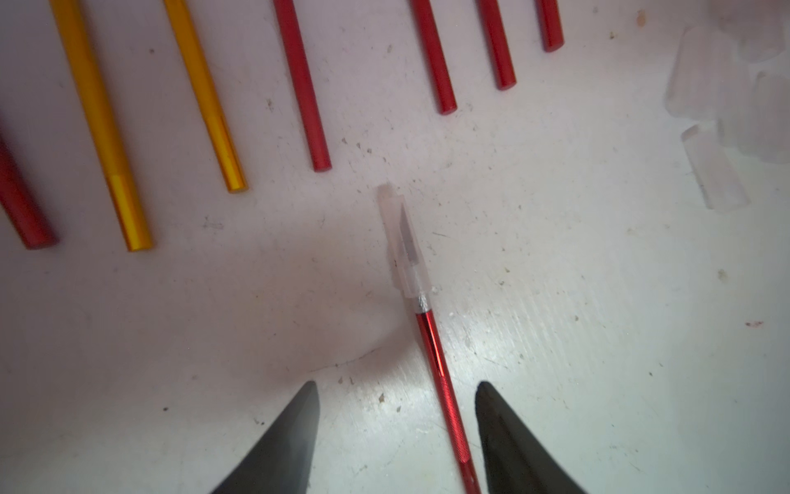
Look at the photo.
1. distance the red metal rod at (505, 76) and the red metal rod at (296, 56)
Taking depth into account, the red metal rod at (505, 76) and the red metal rod at (296, 56) are 9.1 centimeters apart.
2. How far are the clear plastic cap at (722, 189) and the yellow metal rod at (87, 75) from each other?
The distance from the clear plastic cap at (722, 189) to the yellow metal rod at (87, 75) is 29.6 centimeters.
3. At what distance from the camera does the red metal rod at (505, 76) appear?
The red metal rod at (505, 76) is at a depth of 12.6 centimeters.
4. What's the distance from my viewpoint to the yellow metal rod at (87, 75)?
The camera's distance to the yellow metal rod at (87, 75) comes out to 10.0 centimeters.
